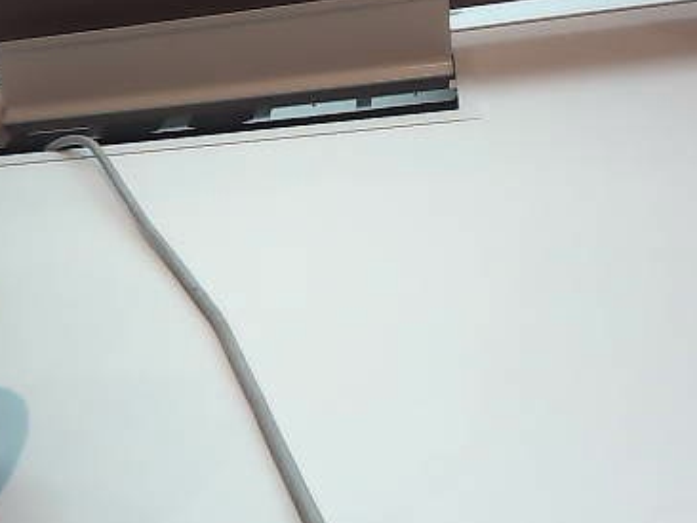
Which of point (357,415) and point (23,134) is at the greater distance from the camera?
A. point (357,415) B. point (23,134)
B.
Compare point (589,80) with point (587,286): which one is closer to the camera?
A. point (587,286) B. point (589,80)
A.
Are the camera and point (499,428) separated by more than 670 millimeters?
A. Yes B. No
B.
